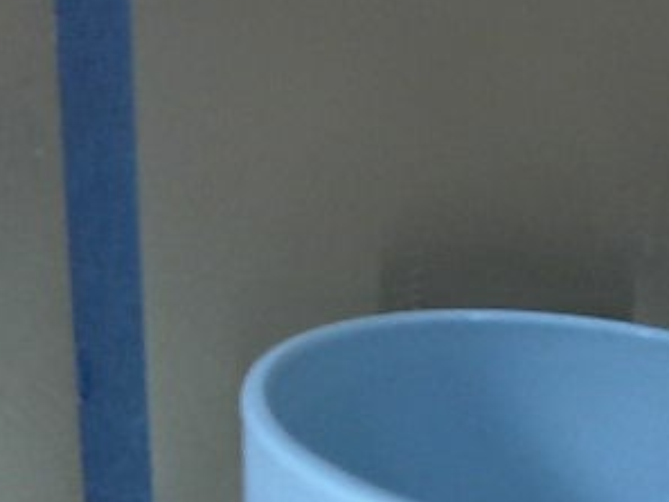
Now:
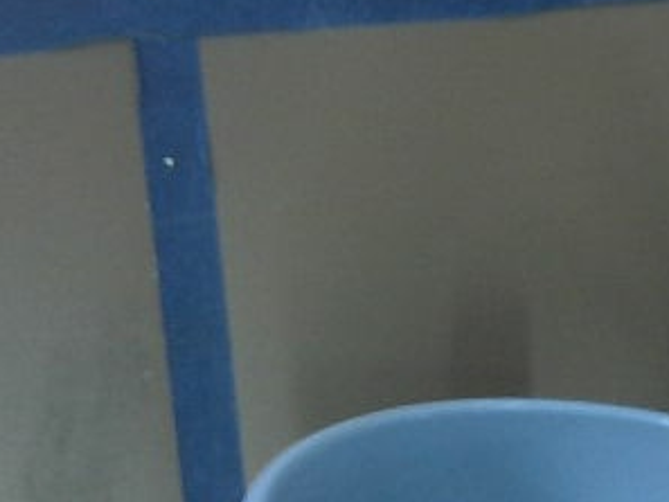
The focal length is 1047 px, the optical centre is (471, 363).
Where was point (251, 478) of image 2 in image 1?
[149, 282]
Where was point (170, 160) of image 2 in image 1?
out of view
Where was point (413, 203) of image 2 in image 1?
out of view
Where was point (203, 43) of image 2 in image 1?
out of view
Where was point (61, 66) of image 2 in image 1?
out of view
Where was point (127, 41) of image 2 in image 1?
out of view
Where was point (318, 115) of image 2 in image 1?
out of view
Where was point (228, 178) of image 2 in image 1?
out of view
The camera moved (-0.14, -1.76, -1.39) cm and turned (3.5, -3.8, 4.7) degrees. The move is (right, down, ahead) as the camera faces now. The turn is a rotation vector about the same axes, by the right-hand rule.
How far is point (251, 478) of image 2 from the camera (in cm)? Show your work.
Match in image 1: (149, 282)
Lens distortion: small
With the camera's turn undone = (149, 282) rotated by (-3.5, 3.8, -4.7) degrees = (221, 370)
Disparity in y = 370 - 478 = -108 px
Pixels from centre = 370 - 363 = 7 px
Depth = (focal length * move down - pixels from centre * move ahead) / disparity = (1047 * (-1.76) - 7 * (-1.39)) / (-108) = (-1842.72 - (-9.73)) / (-108) = -1832.99 / (-108) = 17.0 cm
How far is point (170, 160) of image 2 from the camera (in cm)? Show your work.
Match in image 1: out of view, so can't triangulate
Depth by eye ~ 16.2 cm
